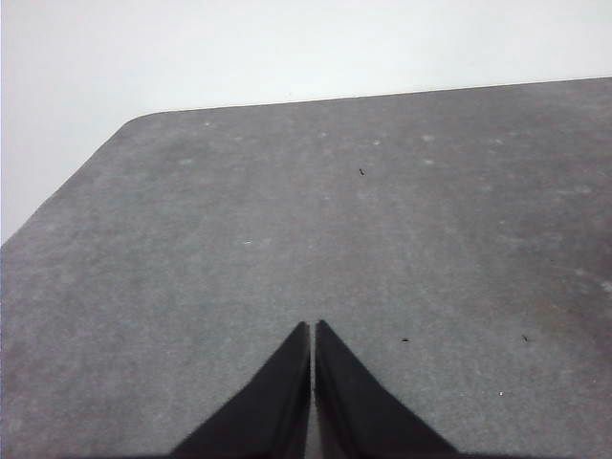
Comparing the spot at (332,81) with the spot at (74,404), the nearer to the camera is the spot at (74,404).
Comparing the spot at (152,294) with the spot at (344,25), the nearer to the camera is the spot at (152,294).
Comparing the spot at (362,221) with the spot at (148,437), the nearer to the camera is the spot at (148,437).
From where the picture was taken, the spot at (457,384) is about 24.1 cm away.
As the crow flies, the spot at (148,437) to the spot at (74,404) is 5.5 cm.
